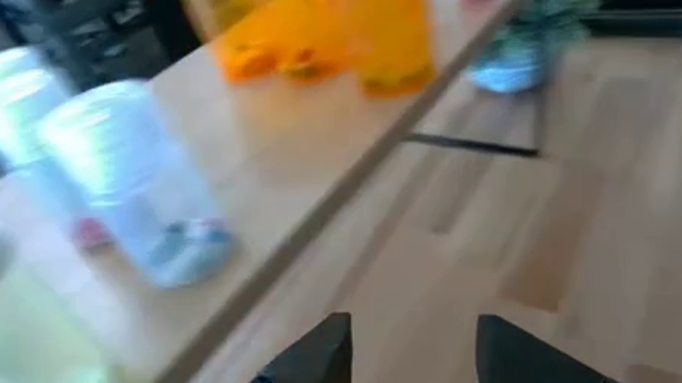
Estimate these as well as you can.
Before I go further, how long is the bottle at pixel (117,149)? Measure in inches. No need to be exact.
about 3in
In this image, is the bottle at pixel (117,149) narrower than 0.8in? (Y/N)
N
